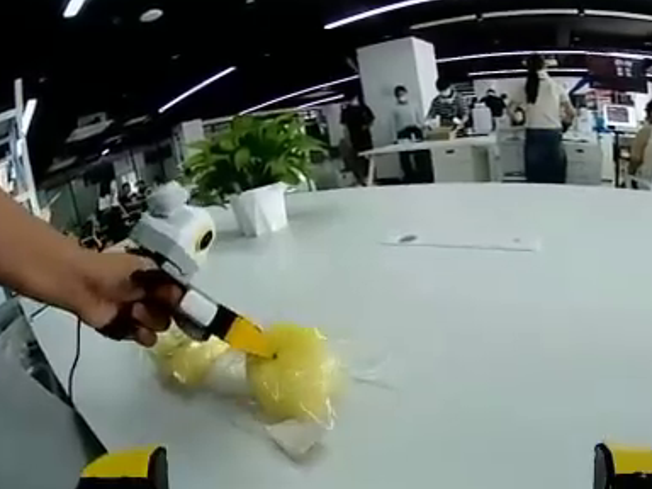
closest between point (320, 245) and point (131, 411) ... Point (131, 411)
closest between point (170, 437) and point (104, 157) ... Point (170, 437)
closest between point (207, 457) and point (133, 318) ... Point (207, 457)
